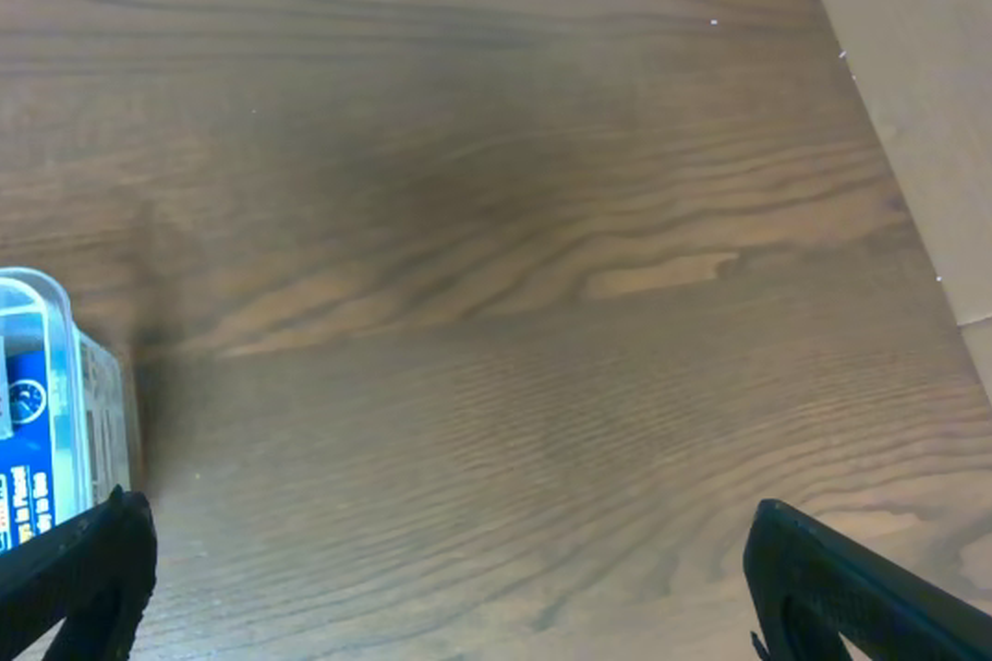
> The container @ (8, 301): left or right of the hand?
left
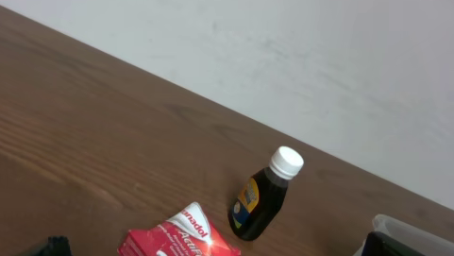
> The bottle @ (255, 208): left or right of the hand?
right
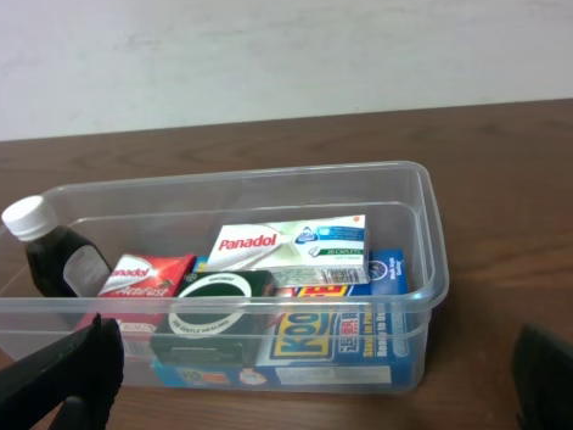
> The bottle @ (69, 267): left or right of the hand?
left
